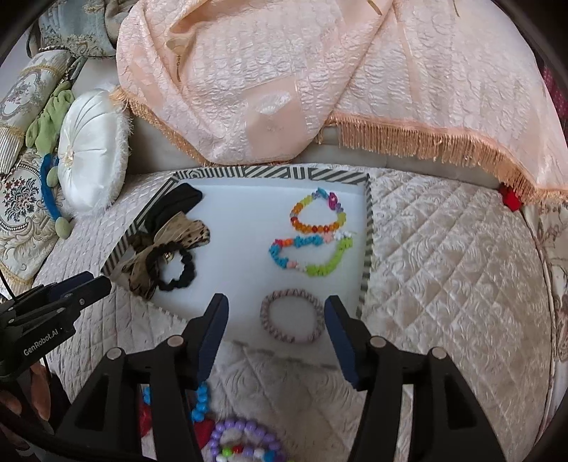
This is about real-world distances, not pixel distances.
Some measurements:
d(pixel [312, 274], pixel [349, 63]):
10.7 inches
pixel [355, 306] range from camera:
7.3 inches
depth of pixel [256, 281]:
8.9 inches
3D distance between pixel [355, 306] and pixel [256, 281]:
4.1 inches
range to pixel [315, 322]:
7.3 inches
